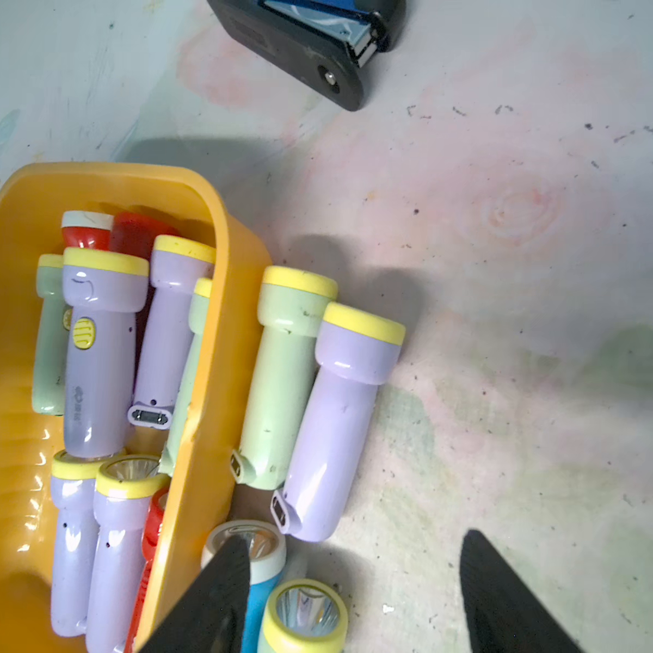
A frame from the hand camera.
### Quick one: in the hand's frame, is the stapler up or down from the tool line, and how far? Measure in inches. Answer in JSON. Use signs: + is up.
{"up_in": 5.5}

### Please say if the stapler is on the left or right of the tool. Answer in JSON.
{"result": "left"}

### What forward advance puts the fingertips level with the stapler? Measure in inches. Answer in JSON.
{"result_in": 8.2}

